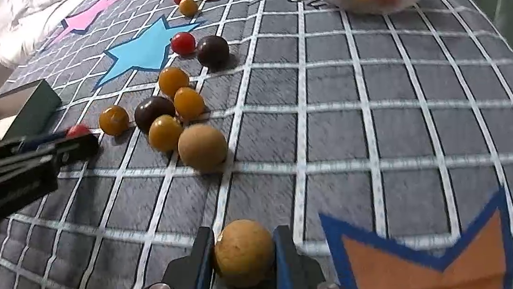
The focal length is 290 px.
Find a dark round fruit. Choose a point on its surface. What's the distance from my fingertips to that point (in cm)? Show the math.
Where the fingertips would meet: at (244, 243), depth ≈ 12.9 cm
Dark round fruit: at (151, 107), depth ≈ 17.9 cm
Ahead = object depth − fingertip depth = 17.9 − 12.9 = 5.0 cm
Right of the fingertips ≈ -6.0 cm
Down from the fingertips ≈ -7.4 cm
Distance = √(ahead² + right² + down²) = √(5.0² + (-6.0)² + (-7.4)²) = 10.8 cm
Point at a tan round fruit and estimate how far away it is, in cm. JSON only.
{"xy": [244, 246], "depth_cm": 10.0}
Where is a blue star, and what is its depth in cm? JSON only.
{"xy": [146, 52], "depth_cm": 26.6}
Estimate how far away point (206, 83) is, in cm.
20.7
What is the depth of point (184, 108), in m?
0.180
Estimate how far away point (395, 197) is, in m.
0.124
